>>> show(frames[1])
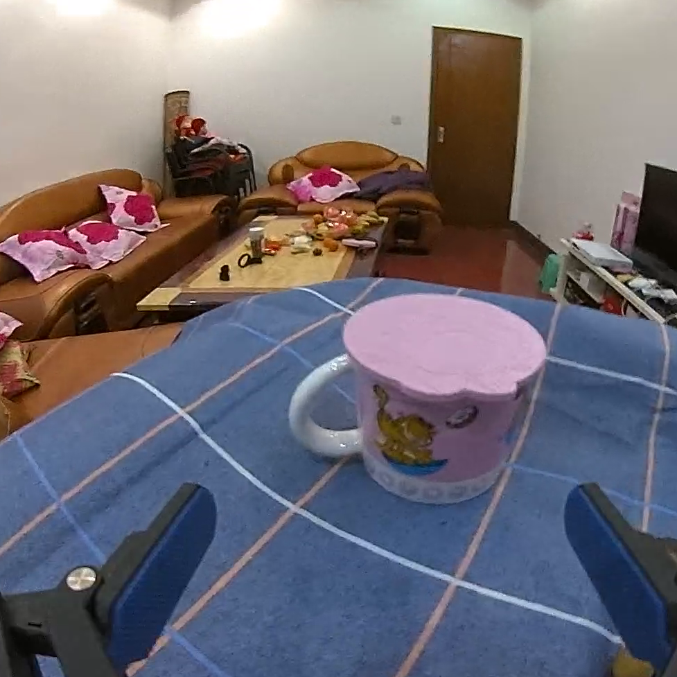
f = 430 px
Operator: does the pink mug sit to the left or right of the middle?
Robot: right
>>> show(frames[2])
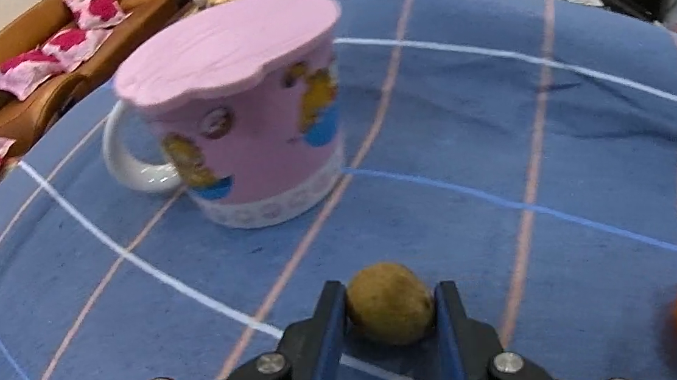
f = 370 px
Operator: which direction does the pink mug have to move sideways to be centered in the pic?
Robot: right
